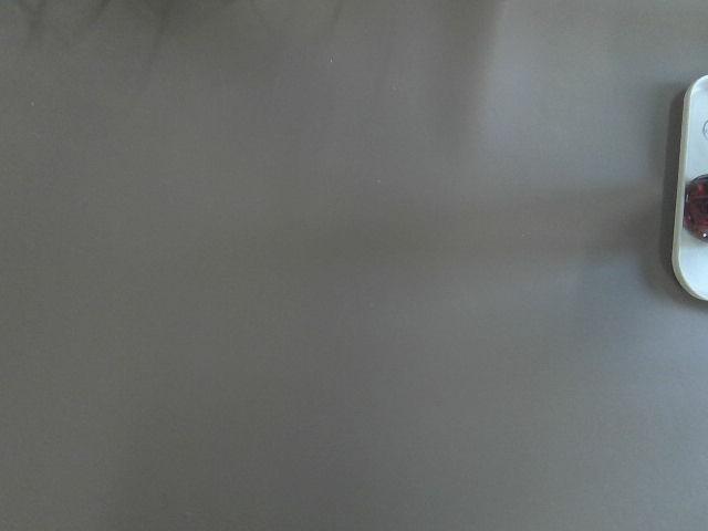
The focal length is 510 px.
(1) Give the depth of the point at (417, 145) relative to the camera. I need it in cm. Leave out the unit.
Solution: 42.7
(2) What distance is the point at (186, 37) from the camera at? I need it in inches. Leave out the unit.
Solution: 15.8
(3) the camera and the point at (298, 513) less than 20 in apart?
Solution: yes
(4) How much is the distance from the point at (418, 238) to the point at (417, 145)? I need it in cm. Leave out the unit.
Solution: 7.9
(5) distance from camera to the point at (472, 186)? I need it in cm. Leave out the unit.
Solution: 43.1
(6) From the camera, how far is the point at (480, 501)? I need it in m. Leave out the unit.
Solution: 0.392
